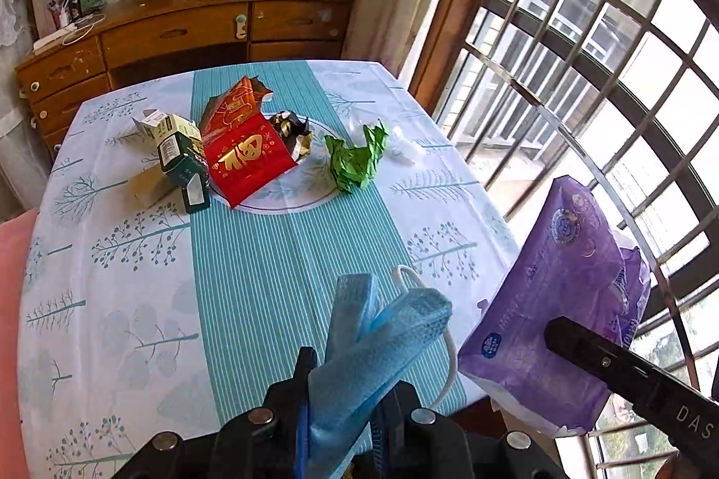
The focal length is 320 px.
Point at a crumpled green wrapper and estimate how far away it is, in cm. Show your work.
Location: (355, 158)
Edges: (329, 166), (383, 153)
Apparent span = √((383 - 329)² + (166 - 153)²) = 56 px
True span ≈ 6.6 cm
Distance from the camera = focal length · true span / apparent span = 320 · 6.6 / 56 = 37.7 cm
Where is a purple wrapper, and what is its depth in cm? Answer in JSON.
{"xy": [556, 300], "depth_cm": 13.1}
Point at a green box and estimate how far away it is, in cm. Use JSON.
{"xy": [181, 153], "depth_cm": 25.5}
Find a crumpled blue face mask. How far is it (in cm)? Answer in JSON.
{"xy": [378, 341], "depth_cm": 9.3}
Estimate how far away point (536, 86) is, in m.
0.576
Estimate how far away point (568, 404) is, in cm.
12.2
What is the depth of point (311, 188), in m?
0.367
